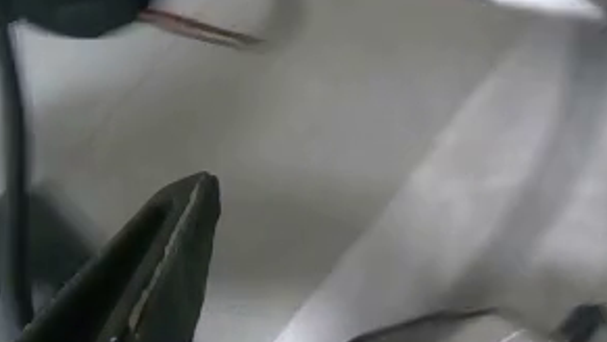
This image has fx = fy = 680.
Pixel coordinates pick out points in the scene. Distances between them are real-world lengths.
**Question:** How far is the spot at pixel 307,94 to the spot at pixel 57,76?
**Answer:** 25.1 centimeters

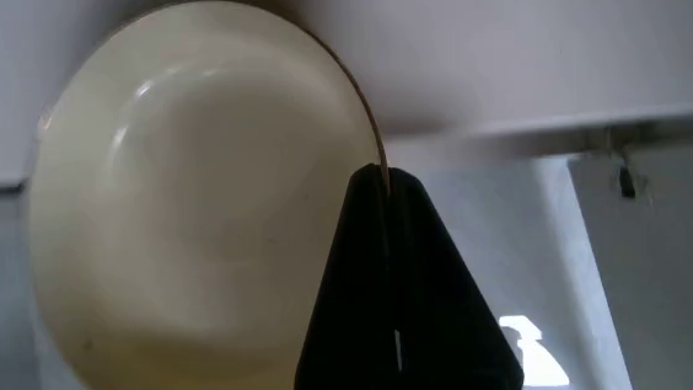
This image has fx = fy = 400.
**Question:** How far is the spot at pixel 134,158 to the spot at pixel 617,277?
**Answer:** 41.1 centimeters

